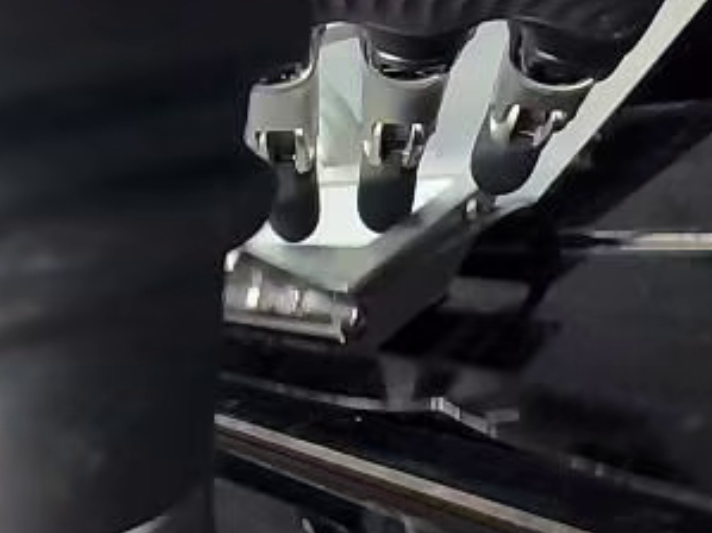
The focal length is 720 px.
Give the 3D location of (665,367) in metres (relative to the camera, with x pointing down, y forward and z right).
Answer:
(0.019, 0.135, 0.055)

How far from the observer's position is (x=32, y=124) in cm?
4.0

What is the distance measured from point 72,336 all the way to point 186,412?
0.012 metres

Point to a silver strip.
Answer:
(348, 286)

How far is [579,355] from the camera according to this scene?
0.138m

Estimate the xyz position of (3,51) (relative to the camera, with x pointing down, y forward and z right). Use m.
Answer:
(-0.011, 0.038, -0.018)

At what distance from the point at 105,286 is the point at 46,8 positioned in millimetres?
17

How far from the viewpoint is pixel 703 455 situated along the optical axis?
12.0 centimetres

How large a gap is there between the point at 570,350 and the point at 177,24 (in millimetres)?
112

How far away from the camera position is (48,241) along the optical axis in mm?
44

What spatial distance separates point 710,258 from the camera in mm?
151

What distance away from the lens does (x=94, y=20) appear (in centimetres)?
4.0

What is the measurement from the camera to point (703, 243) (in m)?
0.153

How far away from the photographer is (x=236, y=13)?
1.83 inches

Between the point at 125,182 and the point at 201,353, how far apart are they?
0.016 metres
